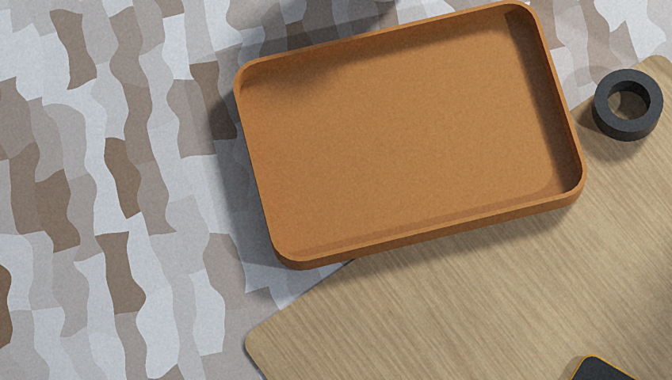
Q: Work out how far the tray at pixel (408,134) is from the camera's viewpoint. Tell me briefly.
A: Looks like 1.39 m.
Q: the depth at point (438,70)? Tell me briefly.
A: Roughly 1.41 m.
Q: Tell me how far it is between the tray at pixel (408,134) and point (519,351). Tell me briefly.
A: Best guess: 0.19 m.
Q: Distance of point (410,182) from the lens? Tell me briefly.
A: 1.38 m or so.
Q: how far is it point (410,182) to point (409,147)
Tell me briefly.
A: Roughly 0.03 m.
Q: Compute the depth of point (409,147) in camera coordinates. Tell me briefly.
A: Roughly 1.39 m from the viewpoint.
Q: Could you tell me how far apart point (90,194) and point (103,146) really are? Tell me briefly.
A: About 0.04 m.
